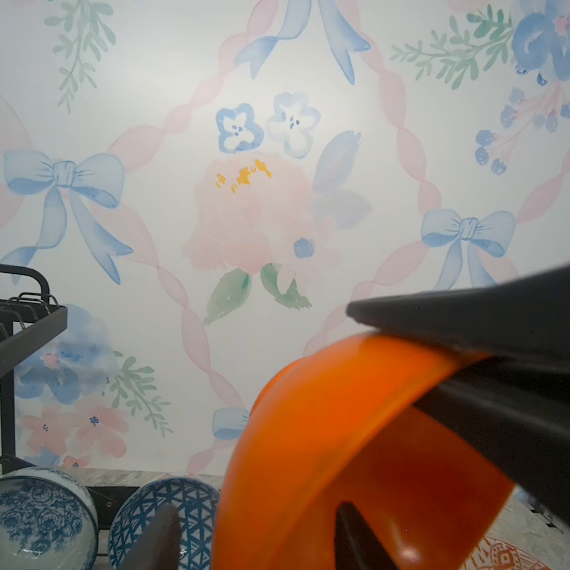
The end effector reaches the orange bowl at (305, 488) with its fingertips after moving 0.01 m right, 0.03 m up and 0.02 m back.
